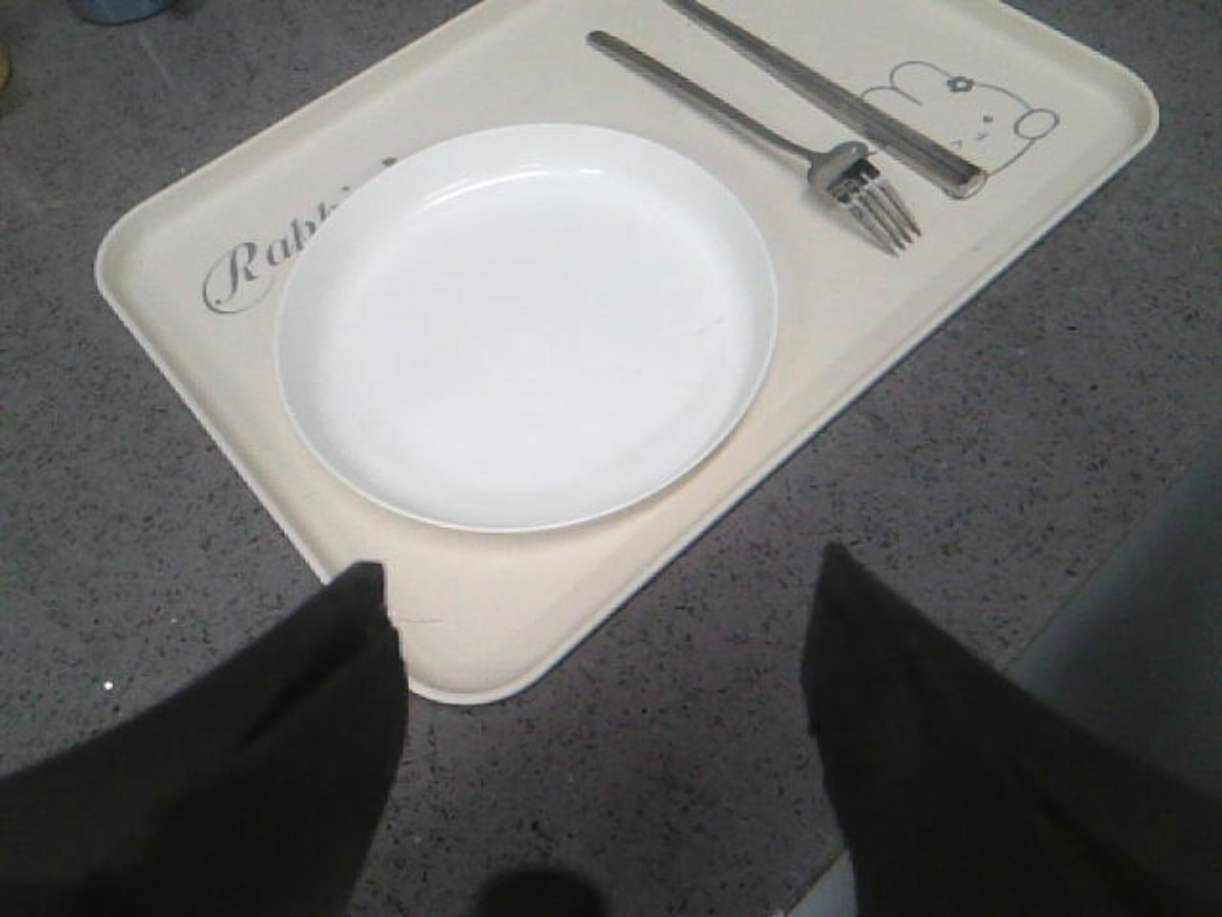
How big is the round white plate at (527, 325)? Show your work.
Actual size ≈ 18.3 cm
Opposite edges: (277, 327), (776, 327)
Size in the image = 776 − 277 = 499 px
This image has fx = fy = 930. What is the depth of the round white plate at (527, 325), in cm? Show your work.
Distance = focal length × actual size ÷ size in the image = 930 × 18.3 ÷ 499 = 34.1 cm
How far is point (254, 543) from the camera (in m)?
0.323
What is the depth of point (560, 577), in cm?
30.7
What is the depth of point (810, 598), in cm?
29.6
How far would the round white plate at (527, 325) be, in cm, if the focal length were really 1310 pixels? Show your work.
Distance = focal length × actual size ÷ size in the image = 1310 × 18.3 ÷ 499 = 48.0 cm
